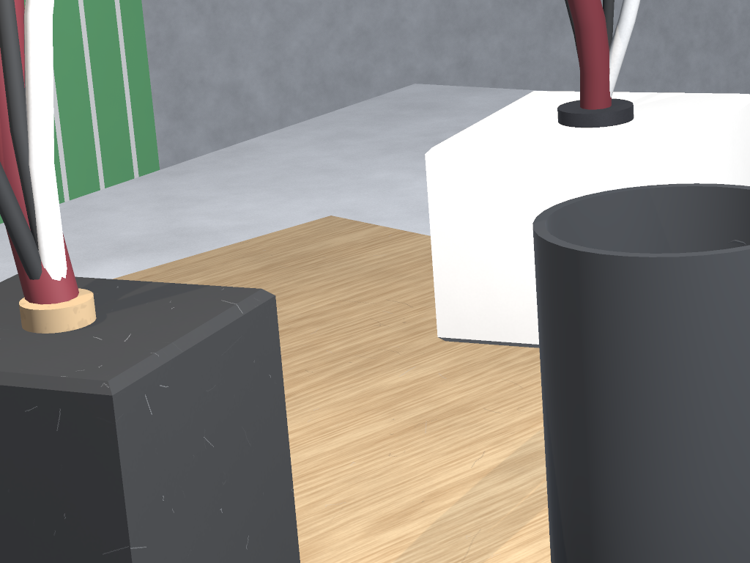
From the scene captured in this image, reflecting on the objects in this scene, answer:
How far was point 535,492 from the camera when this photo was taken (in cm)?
55.6

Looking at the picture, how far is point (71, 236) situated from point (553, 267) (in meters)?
0.47

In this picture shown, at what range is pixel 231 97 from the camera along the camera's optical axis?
408.6 centimetres

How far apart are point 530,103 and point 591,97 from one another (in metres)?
0.05

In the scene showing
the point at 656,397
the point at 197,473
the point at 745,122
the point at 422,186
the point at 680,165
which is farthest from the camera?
the point at 422,186

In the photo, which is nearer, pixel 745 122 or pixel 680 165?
pixel 680 165

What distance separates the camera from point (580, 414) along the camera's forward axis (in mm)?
466

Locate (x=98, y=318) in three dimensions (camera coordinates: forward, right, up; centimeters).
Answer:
(40.6, -5.7, -0.8)

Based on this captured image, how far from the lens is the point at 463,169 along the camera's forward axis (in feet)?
2.20

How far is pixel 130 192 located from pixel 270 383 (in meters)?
0.56

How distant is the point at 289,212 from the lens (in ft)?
2.97

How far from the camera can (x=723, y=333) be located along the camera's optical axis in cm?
44.8

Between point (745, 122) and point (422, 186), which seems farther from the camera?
point (422, 186)

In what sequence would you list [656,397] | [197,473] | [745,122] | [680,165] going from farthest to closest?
[745,122]
[680,165]
[656,397]
[197,473]

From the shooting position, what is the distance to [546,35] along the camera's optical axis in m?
4.45

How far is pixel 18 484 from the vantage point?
1.249 ft

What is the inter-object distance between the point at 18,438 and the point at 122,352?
0.085 feet

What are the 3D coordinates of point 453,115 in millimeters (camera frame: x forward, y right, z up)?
(1090, 43, 92)

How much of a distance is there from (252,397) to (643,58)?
14.011 ft

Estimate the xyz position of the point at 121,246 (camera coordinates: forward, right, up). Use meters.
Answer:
(0.867, -0.112, 0.015)

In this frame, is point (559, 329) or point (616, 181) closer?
point (559, 329)

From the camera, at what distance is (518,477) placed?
1.865 feet

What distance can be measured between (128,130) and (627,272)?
90.9 centimetres
